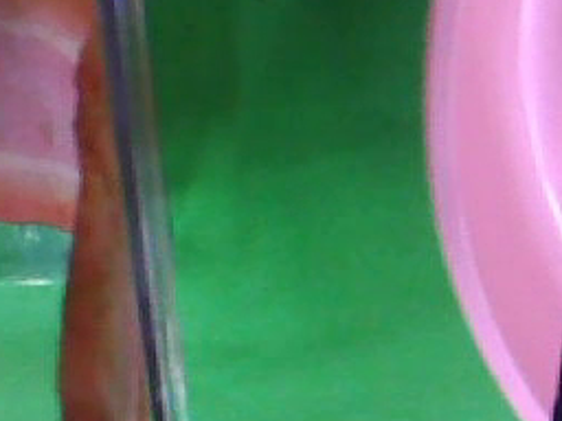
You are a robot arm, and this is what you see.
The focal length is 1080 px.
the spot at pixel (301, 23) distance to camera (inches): 6.1
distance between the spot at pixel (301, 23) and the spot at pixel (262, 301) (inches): 2.0
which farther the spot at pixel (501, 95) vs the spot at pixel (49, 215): spot at pixel (49, 215)
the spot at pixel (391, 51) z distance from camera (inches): 6.2
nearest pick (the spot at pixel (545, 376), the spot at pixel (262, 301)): spot at pixel (545, 376)
